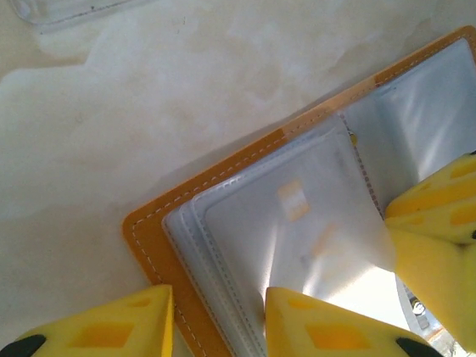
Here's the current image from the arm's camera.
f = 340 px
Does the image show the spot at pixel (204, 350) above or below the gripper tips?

below

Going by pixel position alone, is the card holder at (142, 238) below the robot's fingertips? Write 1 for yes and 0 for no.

0

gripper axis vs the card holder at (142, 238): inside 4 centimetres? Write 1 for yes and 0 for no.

1

